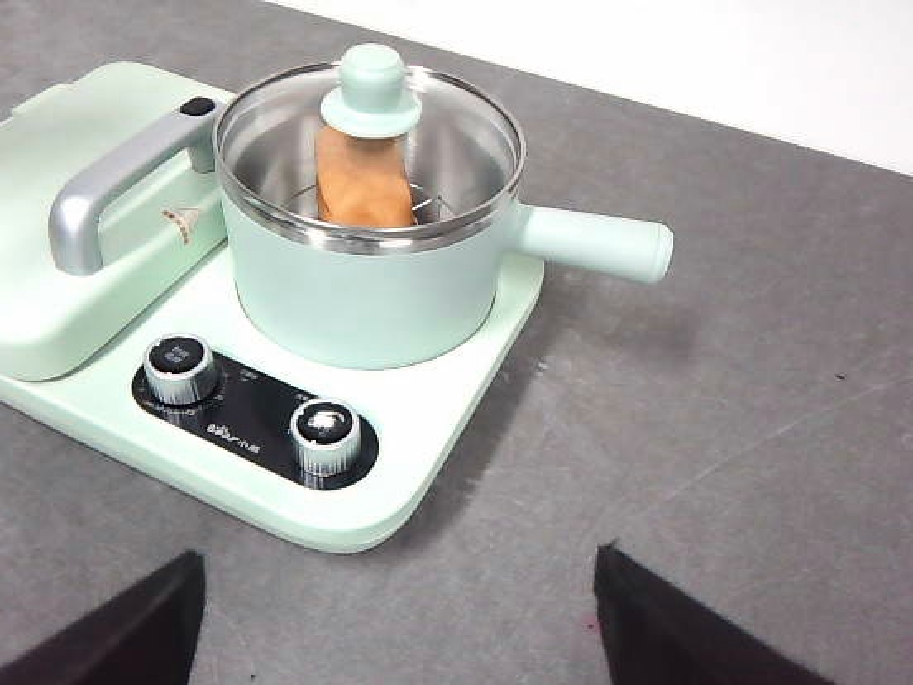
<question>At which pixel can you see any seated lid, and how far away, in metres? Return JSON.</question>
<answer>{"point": [371, 126], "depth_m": 0.356}</answer>
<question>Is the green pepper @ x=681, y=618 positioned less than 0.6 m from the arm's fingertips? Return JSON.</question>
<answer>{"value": null}</answer>
